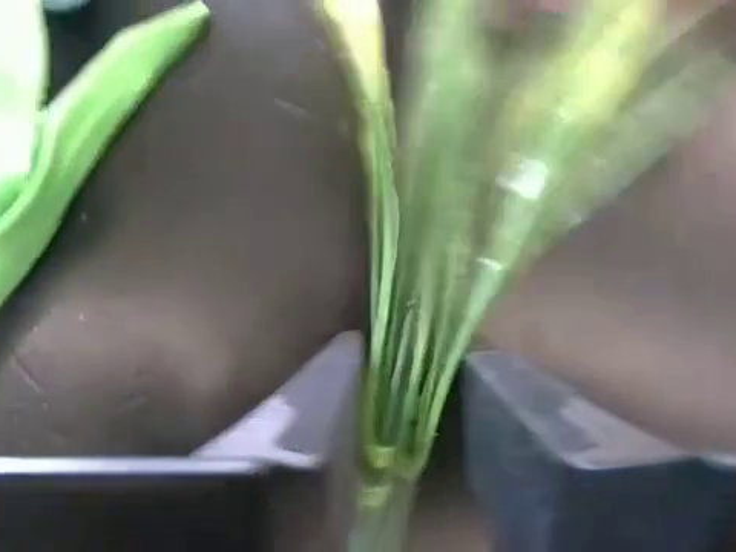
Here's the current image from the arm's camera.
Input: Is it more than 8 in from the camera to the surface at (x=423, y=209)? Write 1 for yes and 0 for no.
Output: 0
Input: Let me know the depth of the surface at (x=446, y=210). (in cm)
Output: 11.8 cm
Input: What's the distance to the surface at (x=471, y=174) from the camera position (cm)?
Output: 11.9 cm
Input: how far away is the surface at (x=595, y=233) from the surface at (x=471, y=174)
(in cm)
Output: 3.5 cm
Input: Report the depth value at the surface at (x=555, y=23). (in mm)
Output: 124 mm
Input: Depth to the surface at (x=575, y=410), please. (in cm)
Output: 6.9 cm
